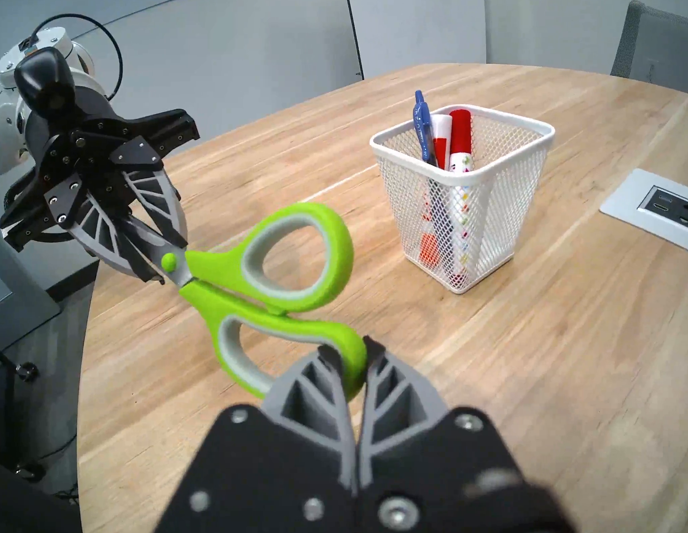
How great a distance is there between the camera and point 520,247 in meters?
0.27

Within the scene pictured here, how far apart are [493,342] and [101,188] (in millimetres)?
279

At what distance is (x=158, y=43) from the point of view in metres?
1.47

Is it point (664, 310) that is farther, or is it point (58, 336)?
point (58, 336)

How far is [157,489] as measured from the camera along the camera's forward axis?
0.596ft

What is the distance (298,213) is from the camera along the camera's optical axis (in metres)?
0.12

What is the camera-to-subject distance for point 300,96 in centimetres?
201.2

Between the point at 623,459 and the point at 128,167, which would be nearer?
the point at 623,459

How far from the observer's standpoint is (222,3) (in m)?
1.53

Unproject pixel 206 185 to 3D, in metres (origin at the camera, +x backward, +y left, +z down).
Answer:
(-0.532, 0.229, -0.135)

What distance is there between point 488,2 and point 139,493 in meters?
3.21

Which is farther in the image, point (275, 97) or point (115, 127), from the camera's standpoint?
point (275, 97)

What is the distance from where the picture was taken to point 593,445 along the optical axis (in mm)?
149

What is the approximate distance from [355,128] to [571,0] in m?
2.38

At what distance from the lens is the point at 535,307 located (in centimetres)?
22.5

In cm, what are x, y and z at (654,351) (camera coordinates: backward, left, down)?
(-17.4, -20.0, 5.6)

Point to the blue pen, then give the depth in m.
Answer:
(421,122), 0.230 m

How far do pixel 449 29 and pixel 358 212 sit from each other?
95.98 inches
